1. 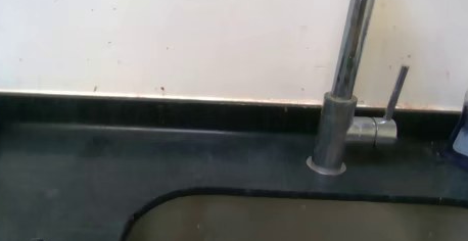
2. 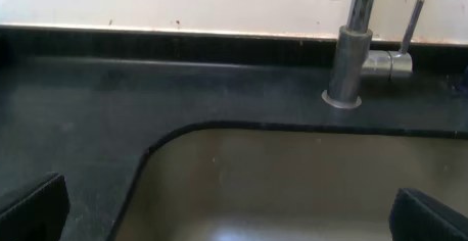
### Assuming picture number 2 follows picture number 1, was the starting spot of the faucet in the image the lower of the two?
yes

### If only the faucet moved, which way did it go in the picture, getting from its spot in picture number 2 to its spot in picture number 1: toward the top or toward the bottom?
toward the bottom

